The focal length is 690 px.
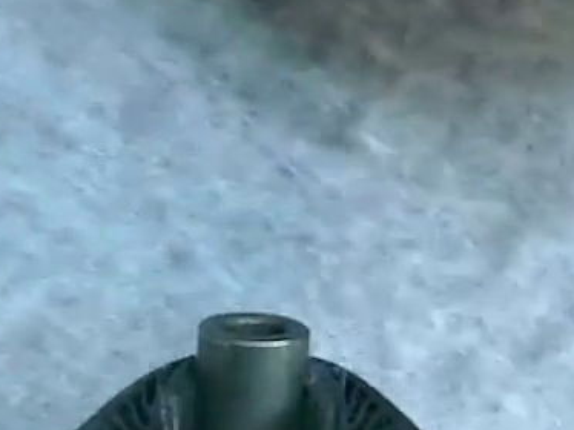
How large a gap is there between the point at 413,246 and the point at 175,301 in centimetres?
5.0

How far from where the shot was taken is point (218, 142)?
138 mm

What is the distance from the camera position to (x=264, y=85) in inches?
5.35

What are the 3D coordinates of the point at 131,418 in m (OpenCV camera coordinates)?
(-0.024, 0.031, 0.106)

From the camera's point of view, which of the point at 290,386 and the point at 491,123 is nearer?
the point at 290,386

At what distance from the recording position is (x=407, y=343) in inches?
5.59

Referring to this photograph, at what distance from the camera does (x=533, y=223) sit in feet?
0.45

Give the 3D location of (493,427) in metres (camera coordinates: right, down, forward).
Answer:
(0.044, 0.046, 0.144)

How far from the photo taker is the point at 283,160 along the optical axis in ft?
0.45

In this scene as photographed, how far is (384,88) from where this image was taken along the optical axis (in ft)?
0.44

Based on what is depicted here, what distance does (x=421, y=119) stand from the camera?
0.445 ft

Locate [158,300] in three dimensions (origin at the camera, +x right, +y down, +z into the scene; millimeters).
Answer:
(-26, 18, 143)

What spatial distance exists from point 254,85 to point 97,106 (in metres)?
0.03

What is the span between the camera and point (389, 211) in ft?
0.45

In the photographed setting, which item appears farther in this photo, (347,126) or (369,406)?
(347,126)

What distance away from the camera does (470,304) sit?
0.460 feet

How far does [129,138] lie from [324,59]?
41 mm

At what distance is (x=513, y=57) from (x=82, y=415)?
114 millimetres

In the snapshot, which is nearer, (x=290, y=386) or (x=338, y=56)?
(x=290, y=386)

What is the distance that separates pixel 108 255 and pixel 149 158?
0.02m

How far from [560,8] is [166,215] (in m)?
0.09
